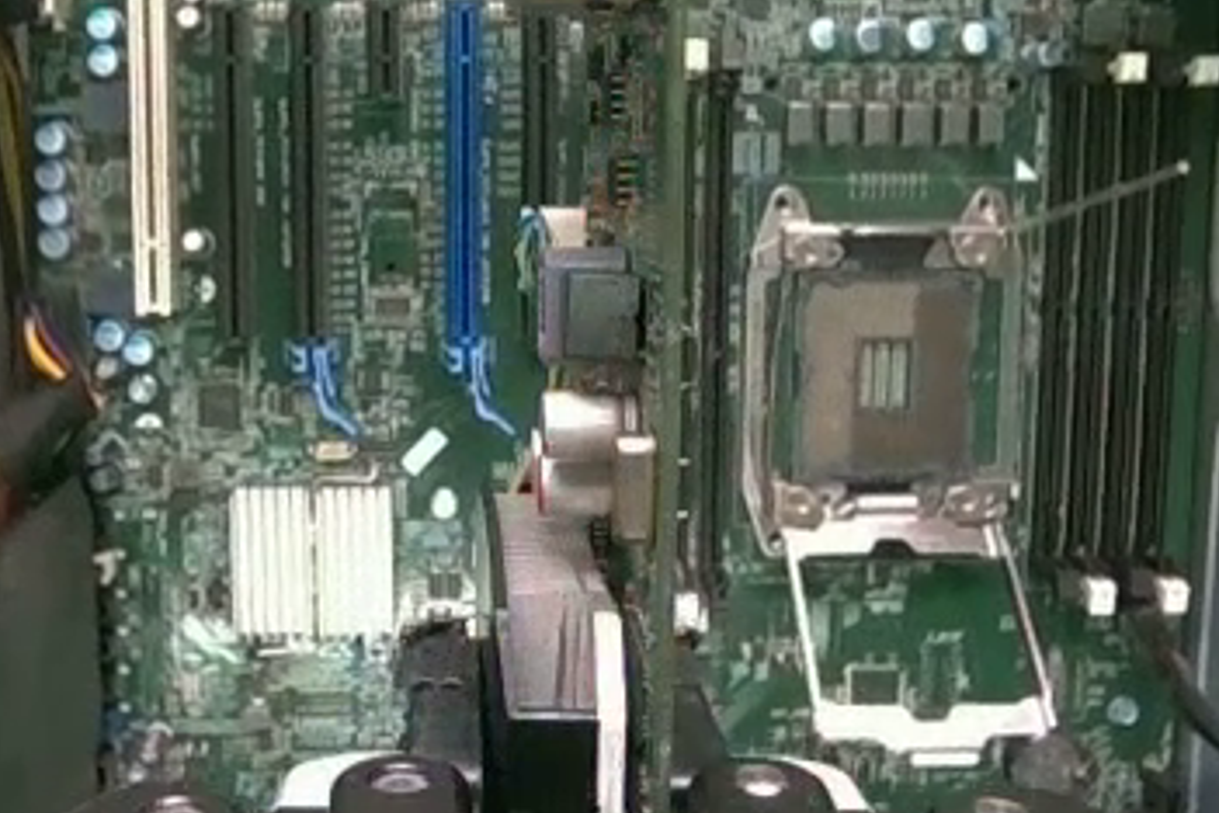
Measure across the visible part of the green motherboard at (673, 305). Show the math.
Real size ≈ 30.4 cm
Edge pixels: (91, 341), (1200, 274)
Size in pixels = √((1200 − 91)² + (341 − 274)²) = 1111 px
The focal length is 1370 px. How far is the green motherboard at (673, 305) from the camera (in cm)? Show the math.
Distance = focal length × real size / size in pixels = 1370 × 30.4 / 1111 = 37.5 cm
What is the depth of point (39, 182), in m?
0.359
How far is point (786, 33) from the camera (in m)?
0.368
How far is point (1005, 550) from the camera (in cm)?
36.5
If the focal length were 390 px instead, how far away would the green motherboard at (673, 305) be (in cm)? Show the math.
Distance = focal length × real size / size in pixels = 390 × 30.4 / 1111 = 10.7 cm
